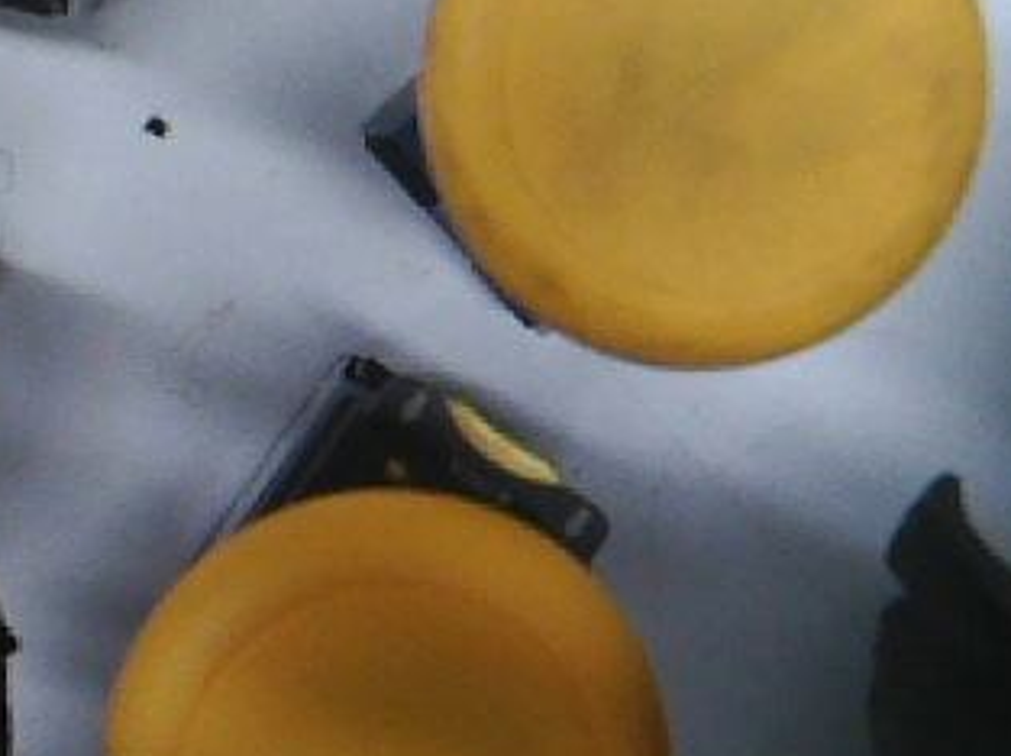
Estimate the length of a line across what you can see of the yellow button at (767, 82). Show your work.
Physical span: about 3.8 cm
Opposite edges: (424, 82), (986, 82)
Span in the image = 986 - 424 = 562 px
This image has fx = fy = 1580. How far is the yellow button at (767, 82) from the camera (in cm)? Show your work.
Depth = focal length * physical span / span in the image = 1580 * 3.8 / 562 = 10.7 cm
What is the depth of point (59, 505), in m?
0.179
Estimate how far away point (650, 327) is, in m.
0.107
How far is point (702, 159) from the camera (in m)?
0.105
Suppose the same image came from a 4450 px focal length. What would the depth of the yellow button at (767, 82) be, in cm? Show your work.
Depth = focal length * physical span / span in the image = 4450 * 3.8 / 562 = 30.1 cm
